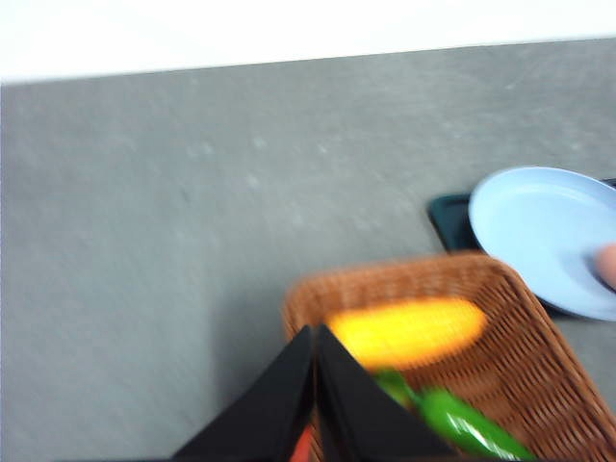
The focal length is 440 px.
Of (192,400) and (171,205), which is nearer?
(192,400)

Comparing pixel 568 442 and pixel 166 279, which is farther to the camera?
pixel 166 279

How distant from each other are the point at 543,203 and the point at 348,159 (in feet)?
0.765

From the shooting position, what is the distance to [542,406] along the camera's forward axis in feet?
1.056

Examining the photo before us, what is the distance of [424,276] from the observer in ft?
1.207

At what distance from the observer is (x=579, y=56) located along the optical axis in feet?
2.529

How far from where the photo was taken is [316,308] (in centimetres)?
34.9

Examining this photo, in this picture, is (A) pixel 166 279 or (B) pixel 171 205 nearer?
(A) pixel 166 279

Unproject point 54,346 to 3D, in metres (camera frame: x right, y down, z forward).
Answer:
(-0.224, 0.097, 0.370)

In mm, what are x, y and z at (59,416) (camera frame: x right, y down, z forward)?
(-198, 141, 333)

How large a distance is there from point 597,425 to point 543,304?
0.479 ft

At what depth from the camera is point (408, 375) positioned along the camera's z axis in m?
0.355

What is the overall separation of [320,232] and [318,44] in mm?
383

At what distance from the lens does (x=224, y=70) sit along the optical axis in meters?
0.685

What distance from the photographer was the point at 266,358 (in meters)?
0.371

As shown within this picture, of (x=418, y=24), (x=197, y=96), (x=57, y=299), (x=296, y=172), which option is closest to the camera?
(x=57, y=299)

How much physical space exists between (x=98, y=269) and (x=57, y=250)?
0.052 m

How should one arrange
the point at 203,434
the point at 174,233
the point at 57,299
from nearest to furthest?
the point at 203,434 < the point at 57,299 < the point at 174,233

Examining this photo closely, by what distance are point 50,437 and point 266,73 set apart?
551 mm

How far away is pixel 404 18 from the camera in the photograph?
71.0 centimetres

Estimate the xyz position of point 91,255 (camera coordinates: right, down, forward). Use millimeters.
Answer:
(-226, 25, 435)

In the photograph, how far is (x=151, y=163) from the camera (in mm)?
530

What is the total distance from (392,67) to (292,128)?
235mm
